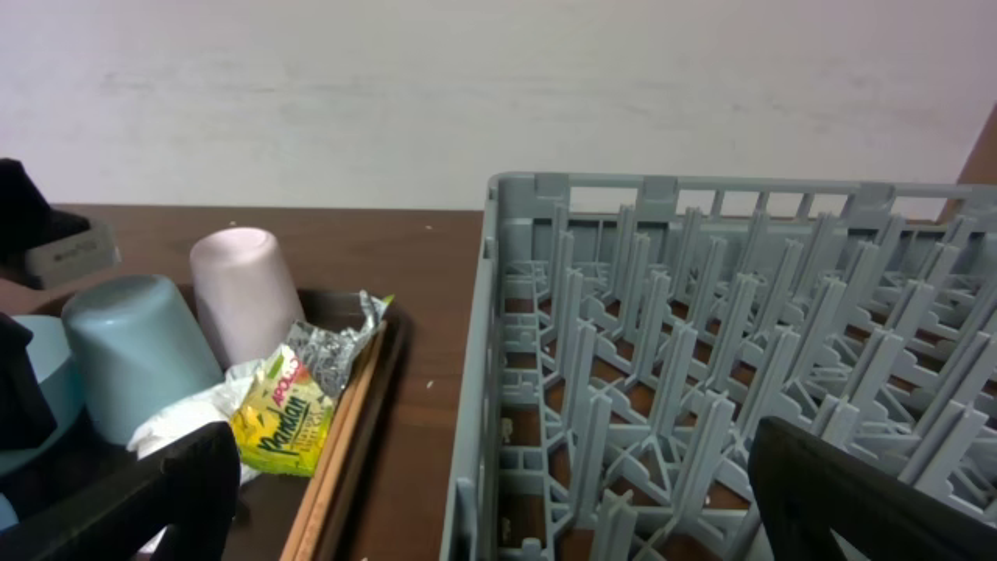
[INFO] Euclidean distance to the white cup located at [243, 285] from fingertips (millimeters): 286
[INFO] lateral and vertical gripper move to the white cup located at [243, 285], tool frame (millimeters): left: 165, down: 70
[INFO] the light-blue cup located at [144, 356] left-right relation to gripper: left
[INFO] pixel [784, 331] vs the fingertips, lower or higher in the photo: higher
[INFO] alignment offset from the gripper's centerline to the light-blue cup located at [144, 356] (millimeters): left: 196, down: 84
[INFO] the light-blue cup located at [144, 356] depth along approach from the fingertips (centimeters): 16.3
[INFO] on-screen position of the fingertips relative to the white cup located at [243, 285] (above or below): below
